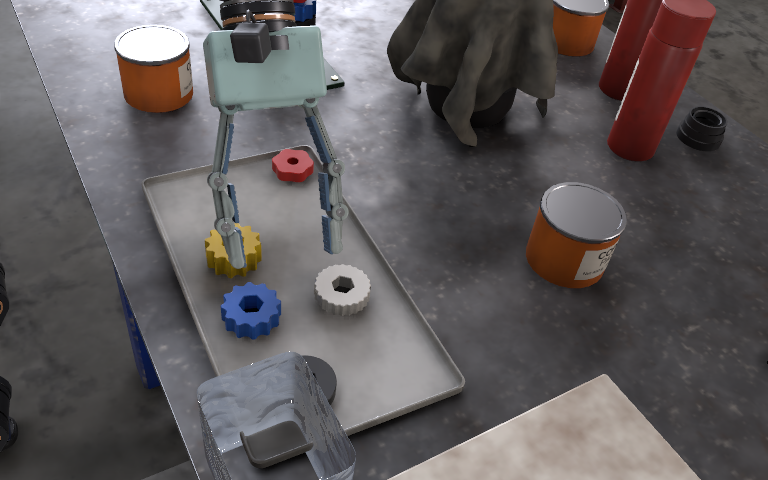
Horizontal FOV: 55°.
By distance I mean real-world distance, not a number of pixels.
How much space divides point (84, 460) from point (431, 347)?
1157 mm

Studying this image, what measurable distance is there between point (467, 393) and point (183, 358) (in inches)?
10.57

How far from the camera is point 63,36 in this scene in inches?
41.86

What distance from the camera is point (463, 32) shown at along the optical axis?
2.945 feet

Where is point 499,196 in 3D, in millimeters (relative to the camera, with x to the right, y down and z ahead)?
(142, -54, 903)

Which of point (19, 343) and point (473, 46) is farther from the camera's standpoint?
point (19, 343)

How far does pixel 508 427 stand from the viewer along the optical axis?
0.57 m

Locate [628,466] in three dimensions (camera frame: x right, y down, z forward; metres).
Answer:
(0.184, 0.171, 0.554)

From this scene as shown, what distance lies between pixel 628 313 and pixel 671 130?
1.251 feet

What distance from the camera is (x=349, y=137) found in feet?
3.15

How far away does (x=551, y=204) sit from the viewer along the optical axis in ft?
2.57

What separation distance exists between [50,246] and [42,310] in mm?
229

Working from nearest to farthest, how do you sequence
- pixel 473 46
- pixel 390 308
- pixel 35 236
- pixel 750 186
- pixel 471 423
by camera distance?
pixel 471 423, pixel 390 308, pixel 473 46, pixel 750 186, pixel 35 236

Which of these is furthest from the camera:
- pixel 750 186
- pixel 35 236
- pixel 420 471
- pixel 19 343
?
pixel 35 236

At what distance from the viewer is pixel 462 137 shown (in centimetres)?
93.9

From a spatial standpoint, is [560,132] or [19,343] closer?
[560,132]

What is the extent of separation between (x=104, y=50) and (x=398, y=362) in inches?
26.07

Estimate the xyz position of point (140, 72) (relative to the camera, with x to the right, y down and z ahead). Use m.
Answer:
(-0.302, -0.208, 0.912)

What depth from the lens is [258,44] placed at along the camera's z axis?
0.55 m

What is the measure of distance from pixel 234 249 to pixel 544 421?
297mm

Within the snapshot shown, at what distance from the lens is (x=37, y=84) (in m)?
2.53

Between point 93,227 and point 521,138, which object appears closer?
point 521,138

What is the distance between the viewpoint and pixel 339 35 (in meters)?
1.14
